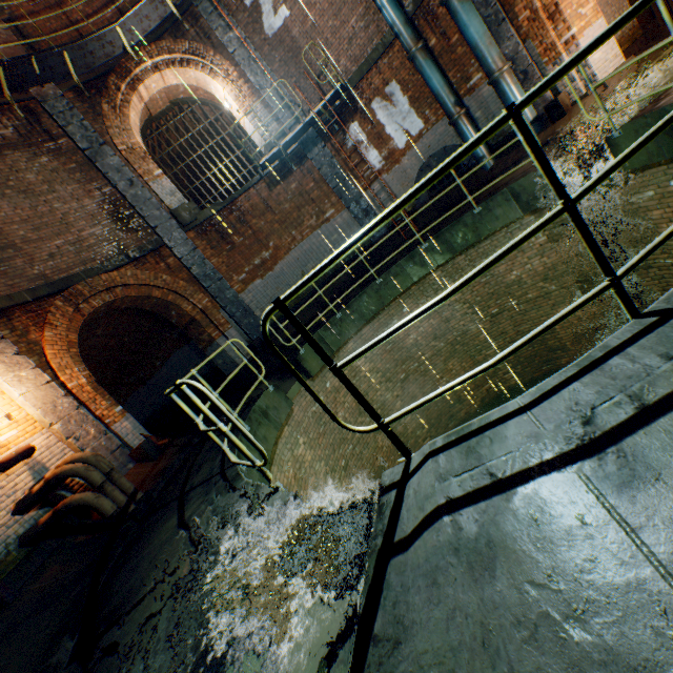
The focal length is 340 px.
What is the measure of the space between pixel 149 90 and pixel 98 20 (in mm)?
1995

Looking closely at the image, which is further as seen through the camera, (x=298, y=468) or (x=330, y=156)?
(x=330, y=156)

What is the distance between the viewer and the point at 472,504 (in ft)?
4.87

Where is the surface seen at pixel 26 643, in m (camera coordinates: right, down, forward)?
(-3.18, 3.15, 3.46)

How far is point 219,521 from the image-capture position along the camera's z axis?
10.3 feet

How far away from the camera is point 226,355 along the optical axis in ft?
35.2

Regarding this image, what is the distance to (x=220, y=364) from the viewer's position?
11.0 metres

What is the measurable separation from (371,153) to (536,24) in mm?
4913

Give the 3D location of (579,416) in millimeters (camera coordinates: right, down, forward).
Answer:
(1070, 353, 1479)

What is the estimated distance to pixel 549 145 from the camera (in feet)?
25.2

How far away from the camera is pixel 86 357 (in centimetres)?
1361

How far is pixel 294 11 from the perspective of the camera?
991 centimetres

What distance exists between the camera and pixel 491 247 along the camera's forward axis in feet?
27.1

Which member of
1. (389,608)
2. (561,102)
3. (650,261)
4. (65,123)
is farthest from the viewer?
(65,123)

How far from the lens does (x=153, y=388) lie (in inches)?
590

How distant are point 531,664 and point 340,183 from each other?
39.5ft

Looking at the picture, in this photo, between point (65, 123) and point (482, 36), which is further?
point (65, 123)

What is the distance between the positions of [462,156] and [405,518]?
180 centimetres

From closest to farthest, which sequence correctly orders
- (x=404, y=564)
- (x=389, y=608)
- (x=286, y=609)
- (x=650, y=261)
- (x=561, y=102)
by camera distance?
(x=389, y=608), (x=404, y=564), (x=286, y=609), (x=650, y=261), (x=561, y=102)

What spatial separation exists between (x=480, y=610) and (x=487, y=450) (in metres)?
0.70

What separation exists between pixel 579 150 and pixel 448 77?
4827 mm

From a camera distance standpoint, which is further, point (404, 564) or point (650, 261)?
point (650, 261)

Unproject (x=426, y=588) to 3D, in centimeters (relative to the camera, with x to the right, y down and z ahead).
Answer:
(36, 101, 135)
